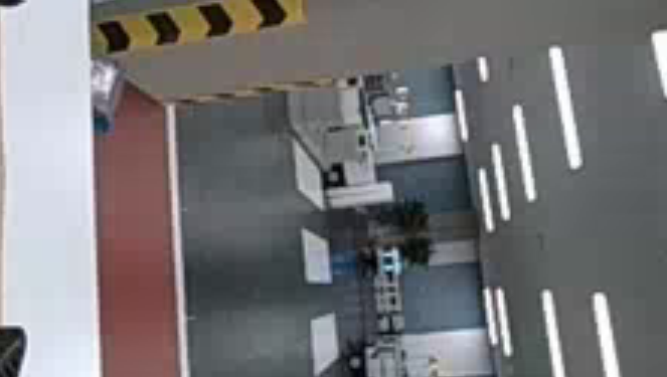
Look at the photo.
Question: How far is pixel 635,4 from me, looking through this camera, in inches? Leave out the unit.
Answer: 96.0

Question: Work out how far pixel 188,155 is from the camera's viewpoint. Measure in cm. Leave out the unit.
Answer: 348.9

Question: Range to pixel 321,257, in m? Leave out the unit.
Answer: 7.813

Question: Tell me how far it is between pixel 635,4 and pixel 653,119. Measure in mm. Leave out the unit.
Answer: 2159

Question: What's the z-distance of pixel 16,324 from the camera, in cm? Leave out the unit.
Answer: 40.2

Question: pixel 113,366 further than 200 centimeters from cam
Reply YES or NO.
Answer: YES

